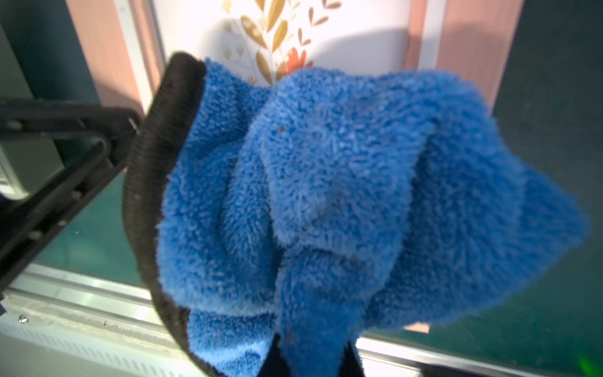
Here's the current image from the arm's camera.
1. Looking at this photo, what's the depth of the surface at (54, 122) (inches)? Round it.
Maybe 3 inches.
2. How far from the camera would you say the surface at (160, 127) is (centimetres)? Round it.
Maybe 7 centimetres.
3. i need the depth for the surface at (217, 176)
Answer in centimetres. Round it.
Roughly 7 centimetres from the viewpoint.
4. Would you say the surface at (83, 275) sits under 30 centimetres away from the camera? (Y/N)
Y
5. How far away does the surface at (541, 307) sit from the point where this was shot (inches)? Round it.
4 inches, roughly.
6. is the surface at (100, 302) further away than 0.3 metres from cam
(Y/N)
N
